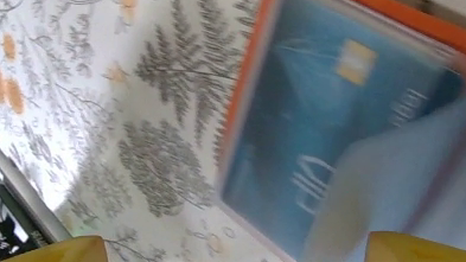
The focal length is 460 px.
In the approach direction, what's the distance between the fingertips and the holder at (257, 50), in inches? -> 2.6
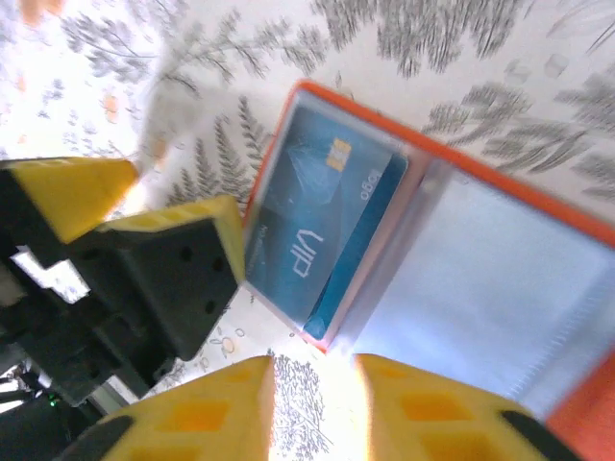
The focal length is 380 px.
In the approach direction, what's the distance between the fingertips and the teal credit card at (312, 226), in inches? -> 2.8
